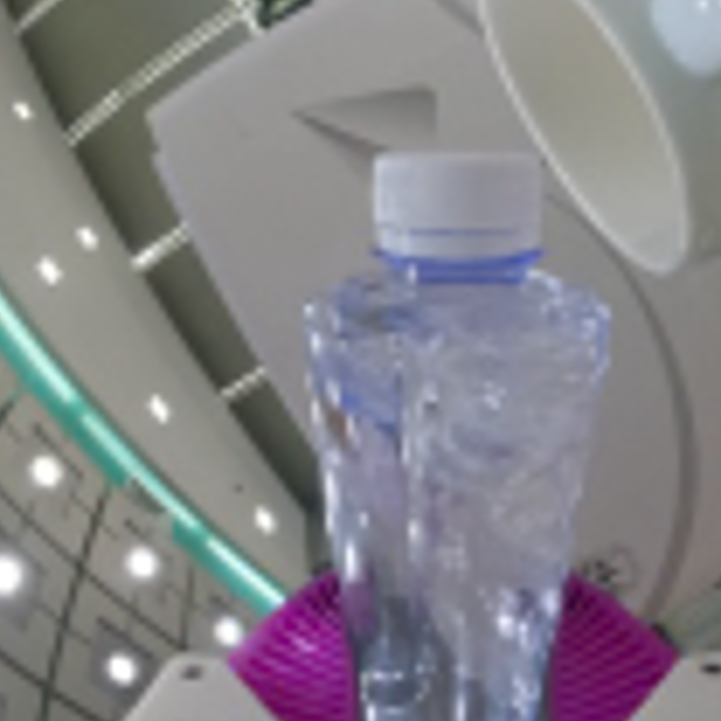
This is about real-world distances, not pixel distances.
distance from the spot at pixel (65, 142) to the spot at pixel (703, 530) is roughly 562 cm
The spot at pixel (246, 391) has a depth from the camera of 540 cm.
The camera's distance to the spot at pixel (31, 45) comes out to 442 cm.
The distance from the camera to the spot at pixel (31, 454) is 269 cm.
